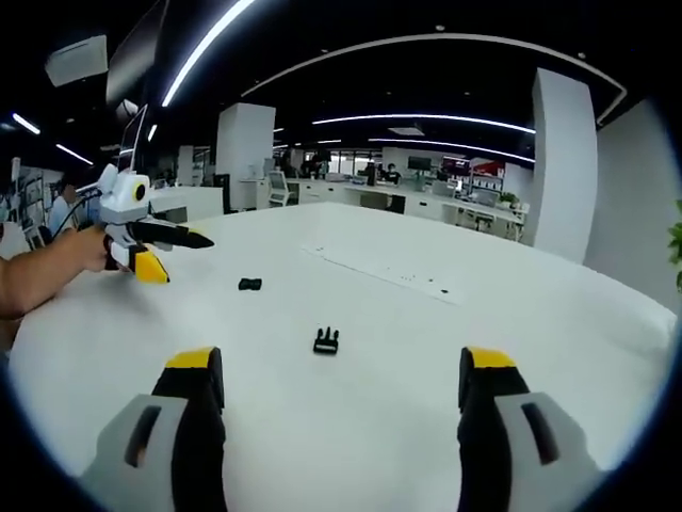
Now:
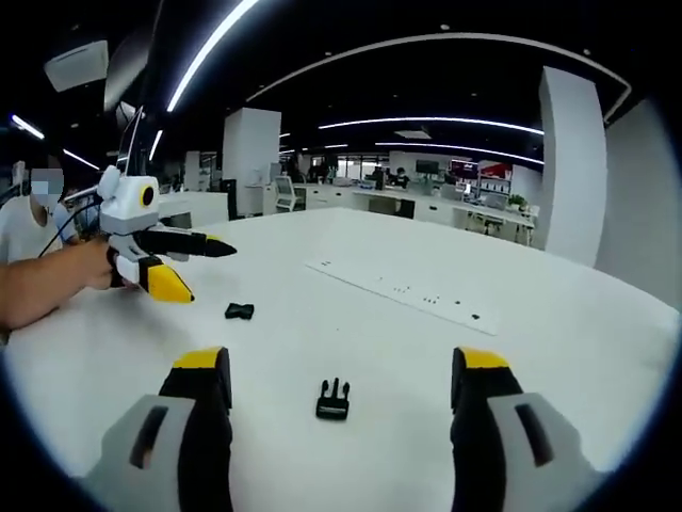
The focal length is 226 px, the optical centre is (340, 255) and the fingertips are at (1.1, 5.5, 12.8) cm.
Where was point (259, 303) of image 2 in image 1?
[264, 279]
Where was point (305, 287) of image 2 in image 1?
[300, 268]
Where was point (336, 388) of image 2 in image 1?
[328, 334]
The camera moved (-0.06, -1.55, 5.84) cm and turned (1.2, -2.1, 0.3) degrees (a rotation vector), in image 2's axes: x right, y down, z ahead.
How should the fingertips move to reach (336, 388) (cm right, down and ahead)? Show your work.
Match in image 1: (328, 334)
Lens distortion: too large to triangulate
Depth ~ 13.3 cm
Right of the camera ~ -0.3 cm
Down from the camera ~ 9.0 cm
Offset = (right, down, depth) - fingertips = (-0.3, 9.0, 13.3) - (1.1, 5.5, 12.8) = (-1.4, 3.5, 0.5) cm
Between the fingers? no
